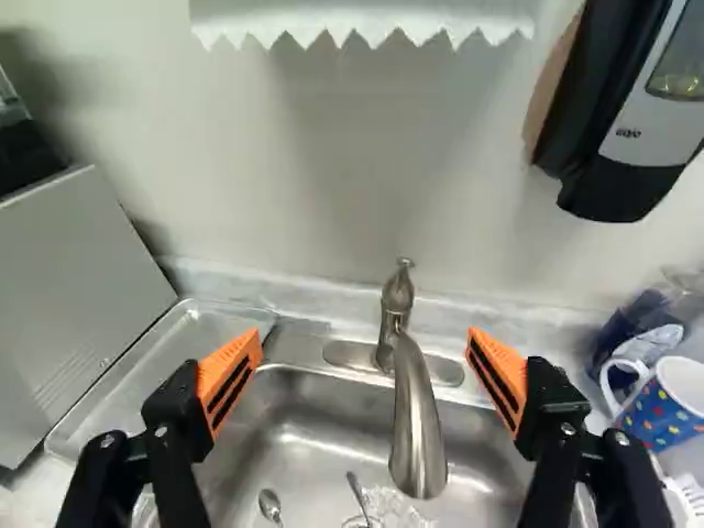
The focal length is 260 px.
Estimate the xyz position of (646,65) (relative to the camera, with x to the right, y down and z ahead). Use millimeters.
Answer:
(211, -159, 183)

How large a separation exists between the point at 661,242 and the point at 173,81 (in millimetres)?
714

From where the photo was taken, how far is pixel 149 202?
1.651 feet

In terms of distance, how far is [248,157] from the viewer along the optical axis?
0.406 meters

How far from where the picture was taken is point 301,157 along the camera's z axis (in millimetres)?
389

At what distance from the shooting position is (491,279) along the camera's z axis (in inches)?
18.25

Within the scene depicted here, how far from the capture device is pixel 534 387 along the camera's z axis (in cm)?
12.0

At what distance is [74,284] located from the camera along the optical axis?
0.386m

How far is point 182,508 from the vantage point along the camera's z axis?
79 mm

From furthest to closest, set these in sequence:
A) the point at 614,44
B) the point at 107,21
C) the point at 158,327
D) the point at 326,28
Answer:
the point at 158,327 > the point at 107,21 > the point at 614,44 > the point at 326,28

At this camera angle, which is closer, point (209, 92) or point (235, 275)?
point (209, 92)

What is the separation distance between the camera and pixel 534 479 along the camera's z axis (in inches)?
3.49

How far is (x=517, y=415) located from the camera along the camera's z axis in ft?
0.403

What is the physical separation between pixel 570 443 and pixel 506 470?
50.5 cm

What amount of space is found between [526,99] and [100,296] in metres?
0.676

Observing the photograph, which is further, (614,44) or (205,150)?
(205,150)

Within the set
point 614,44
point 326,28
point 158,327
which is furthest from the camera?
point 158,327

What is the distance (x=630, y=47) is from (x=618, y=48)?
11 mm

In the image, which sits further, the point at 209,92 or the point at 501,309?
the point at 501,309

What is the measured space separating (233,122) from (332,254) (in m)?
0.255

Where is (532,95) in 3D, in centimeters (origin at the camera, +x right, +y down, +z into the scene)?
(19.1, -20.6, 29.1)

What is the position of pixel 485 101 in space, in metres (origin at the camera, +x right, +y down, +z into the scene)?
(0.144, -0.206, 0.305)

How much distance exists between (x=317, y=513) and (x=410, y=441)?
433 millimetres
